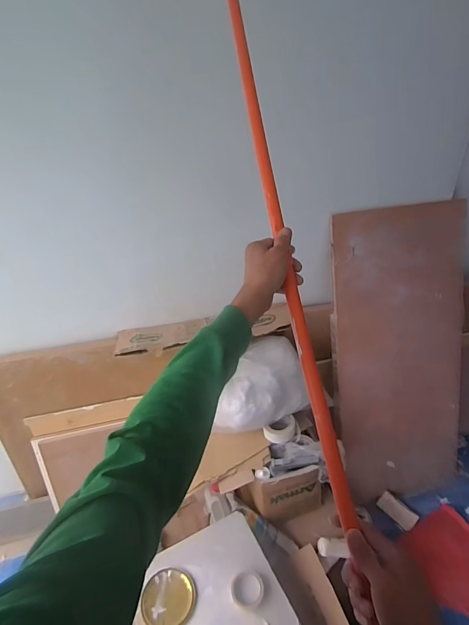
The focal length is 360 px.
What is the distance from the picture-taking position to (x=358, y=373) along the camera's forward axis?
4.901ft

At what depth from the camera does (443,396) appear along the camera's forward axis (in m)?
1.61

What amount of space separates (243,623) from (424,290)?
4.258ft

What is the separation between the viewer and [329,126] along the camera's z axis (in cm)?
120.5

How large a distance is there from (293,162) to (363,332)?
711 millimetres

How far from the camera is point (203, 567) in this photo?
1.14 m

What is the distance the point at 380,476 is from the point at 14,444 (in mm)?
1533

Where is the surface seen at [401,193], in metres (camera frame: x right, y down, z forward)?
(0.602, -0.429, 1.299)

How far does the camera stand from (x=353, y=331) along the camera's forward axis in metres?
1.44

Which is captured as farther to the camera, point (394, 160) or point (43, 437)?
point (43, 437)

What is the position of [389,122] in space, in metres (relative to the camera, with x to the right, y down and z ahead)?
(0.510, -0.625, 1.187)

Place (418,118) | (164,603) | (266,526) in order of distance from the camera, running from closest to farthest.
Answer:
1. (164,603)
2. (418,118)
3. (266,526)

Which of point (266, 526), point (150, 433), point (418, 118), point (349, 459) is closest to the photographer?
point (150, 433)

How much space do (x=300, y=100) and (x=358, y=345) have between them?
0.93 metres

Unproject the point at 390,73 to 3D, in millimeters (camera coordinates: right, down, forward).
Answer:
(488, -748, 1130)

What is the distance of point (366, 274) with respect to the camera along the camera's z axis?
1389 mm

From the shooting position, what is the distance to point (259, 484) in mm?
1222

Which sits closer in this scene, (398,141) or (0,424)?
(398,141)

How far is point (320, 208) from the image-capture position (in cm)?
128.6

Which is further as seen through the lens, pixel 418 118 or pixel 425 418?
pixel 425 418

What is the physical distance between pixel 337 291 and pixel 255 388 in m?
0.51

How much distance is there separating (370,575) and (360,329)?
1.15 m

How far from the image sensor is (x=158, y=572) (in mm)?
1125
